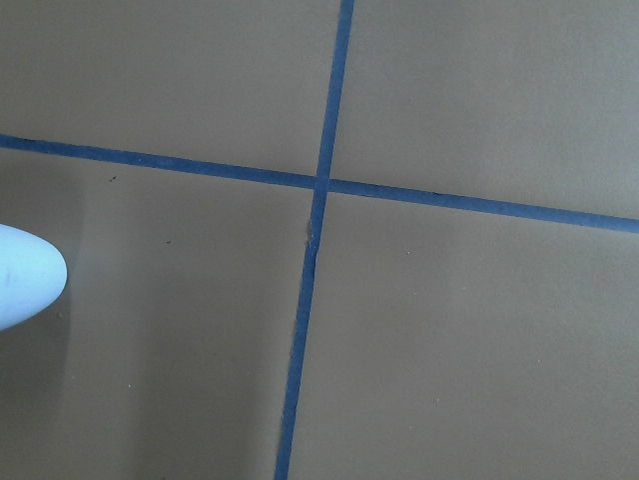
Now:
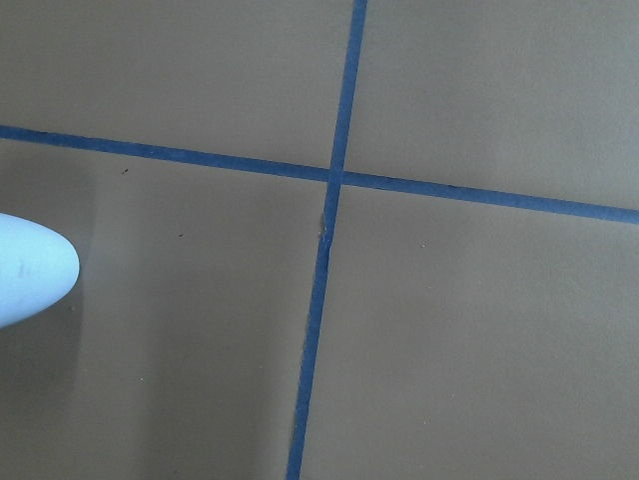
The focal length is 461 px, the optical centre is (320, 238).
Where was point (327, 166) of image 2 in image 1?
[314, 174]
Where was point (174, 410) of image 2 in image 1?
[161, 417]
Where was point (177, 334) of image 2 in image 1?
[164, 341]
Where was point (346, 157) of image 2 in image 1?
[332, 165]
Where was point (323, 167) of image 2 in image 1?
[310, 175]
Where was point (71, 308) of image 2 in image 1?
[58, 315]
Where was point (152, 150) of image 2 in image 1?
[139, 158]
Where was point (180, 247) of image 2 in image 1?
[167, 254]
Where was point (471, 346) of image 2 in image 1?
[456, 351]
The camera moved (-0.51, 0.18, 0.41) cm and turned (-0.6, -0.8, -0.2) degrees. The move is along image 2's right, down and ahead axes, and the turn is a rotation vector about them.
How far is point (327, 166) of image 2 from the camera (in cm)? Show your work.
Same point in image 1: (314, 174)
Lens distortion: small
With the camera's turn undone = (314, 174) rotated by (0.6, 0.8, 0.2) degrees = (321, 169)
Parallax in x = 321 - 327 = -6 px, too small to triangulate
Estimated depth ≈ 34.8 cm
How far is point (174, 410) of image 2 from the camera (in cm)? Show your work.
Same point in image 1: (161, 417)
Lens distortion: small
With the camera's turn undone = (161, 417) rotated by (0.6, 0.8, 0.2) degrees = (168, 410)
Parallax in x = 168 - 174 = -6 px, too small to triangulate
Estimated depth ≈ 34.6 cm
